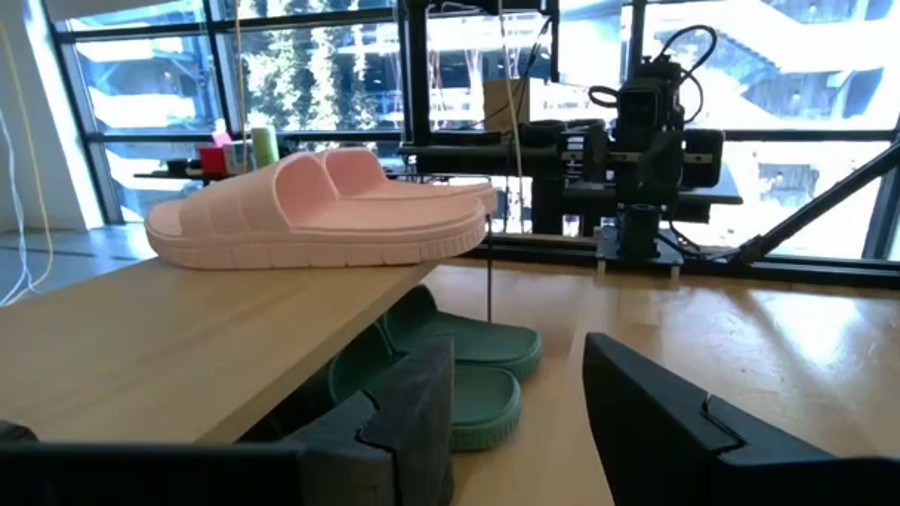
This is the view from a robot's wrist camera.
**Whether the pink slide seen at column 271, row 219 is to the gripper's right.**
no

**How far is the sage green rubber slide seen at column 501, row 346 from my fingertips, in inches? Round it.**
14 inches

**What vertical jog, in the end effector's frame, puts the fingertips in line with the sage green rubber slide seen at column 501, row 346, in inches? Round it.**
6 inches down

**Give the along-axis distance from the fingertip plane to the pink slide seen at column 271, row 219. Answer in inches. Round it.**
7 inches

